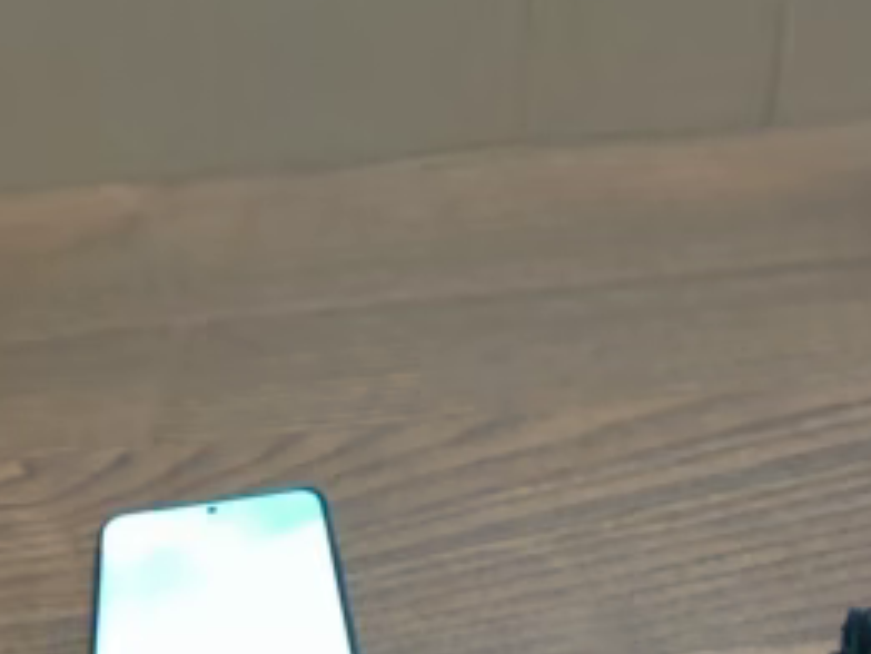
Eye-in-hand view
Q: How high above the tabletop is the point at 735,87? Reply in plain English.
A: It's 2.3 centimetres up.
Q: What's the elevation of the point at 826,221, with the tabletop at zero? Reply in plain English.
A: Its height is 0.0 centimetres.
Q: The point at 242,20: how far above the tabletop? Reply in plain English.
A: It's 8.5 centimetres up.
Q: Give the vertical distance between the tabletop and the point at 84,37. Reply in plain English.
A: It's 8.4 centimetres up.
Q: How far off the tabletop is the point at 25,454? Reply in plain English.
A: Its height is 0.0 centimetres.
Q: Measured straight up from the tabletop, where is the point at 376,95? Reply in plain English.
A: Its height is 3.6 centimetres.
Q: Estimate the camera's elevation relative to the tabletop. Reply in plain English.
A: It's 24.8 centimetres up.
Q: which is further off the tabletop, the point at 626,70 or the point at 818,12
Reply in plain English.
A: The point at 818,12 is higher.
